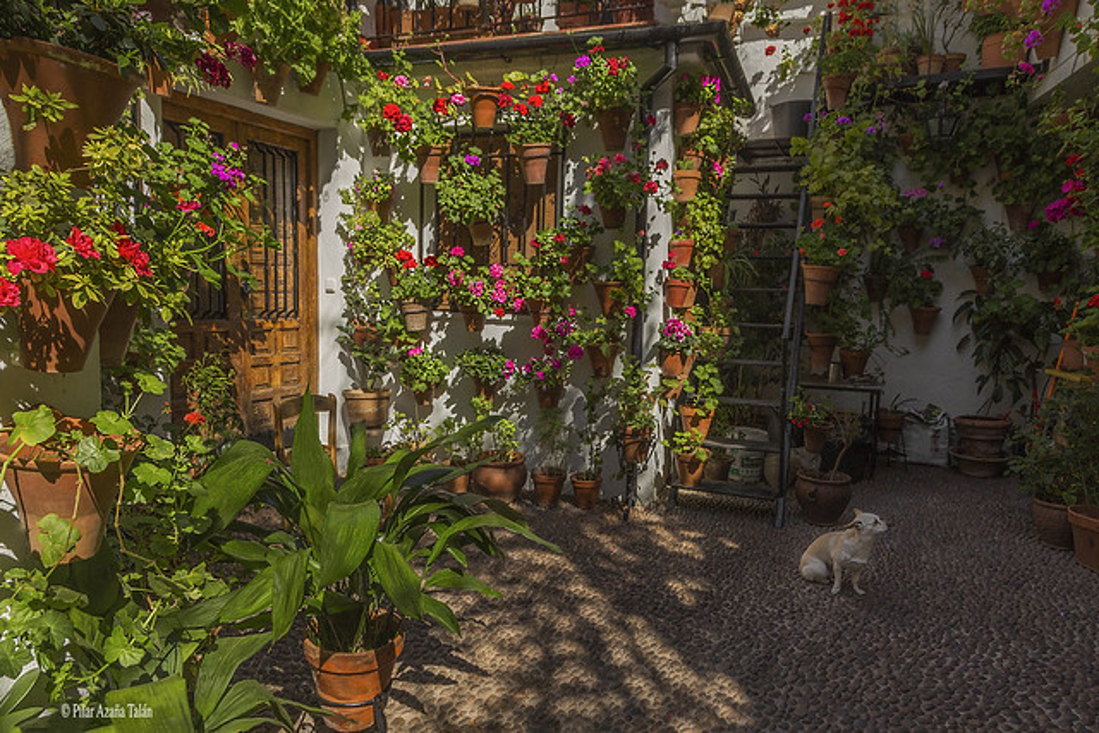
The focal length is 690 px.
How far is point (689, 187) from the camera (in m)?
4.855
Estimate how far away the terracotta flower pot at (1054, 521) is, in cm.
442.6
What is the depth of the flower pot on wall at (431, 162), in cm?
514.8
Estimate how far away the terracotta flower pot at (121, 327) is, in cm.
211.3
